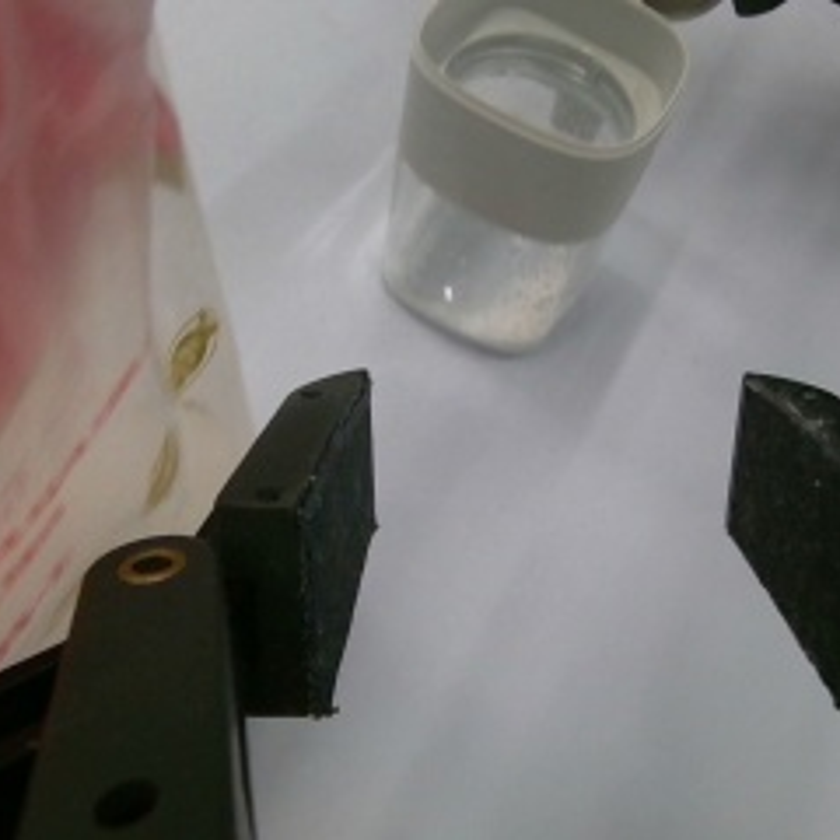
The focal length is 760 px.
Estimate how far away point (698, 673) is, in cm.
24.8
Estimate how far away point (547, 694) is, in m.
0.235
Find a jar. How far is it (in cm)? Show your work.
Location: (530, 166)
Endpoints: (395, 151), (634, 187)
Size in the image = √((634 - 395)² + (187 - 151)²) = 242 px
Physical size ≈ 7.2 cm
Depth = focal length × physical size / size in the image = 760 × 7.2 / 242 = 22.6 cm
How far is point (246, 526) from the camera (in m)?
0.075
